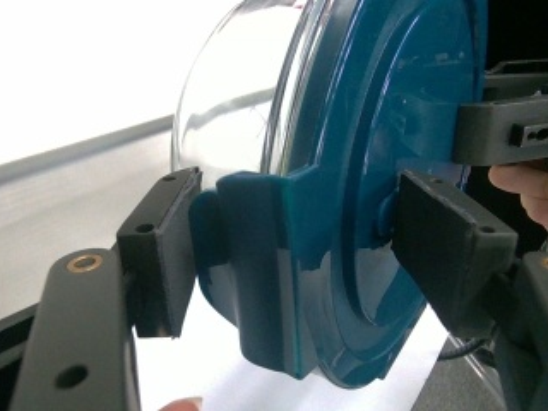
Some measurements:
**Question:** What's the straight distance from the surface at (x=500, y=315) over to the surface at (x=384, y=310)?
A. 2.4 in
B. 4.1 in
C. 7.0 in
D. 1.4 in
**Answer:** A

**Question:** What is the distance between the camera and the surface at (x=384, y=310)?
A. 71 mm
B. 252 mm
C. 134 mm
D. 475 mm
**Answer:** C

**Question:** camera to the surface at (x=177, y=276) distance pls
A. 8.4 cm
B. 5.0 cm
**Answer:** A

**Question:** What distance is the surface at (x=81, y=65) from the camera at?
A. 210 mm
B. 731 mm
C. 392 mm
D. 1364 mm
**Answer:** C

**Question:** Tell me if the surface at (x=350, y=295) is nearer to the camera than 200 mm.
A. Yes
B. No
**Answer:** A

